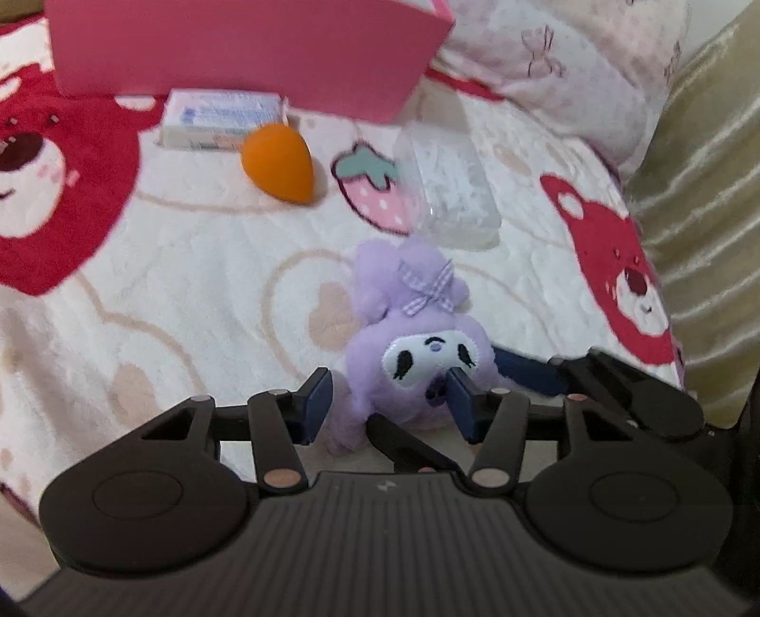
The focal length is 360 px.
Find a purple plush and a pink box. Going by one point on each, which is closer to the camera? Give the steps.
Purple plush: pixel (413, 335), depth ≈ 15.7 cm
Pink box: pixel (355, 59), depth ≈ 20.1 cm
Comparison: 15.7 < 20.1
Answer: purple plush
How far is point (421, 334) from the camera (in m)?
0.159
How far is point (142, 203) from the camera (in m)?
0.163
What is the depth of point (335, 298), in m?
0.187
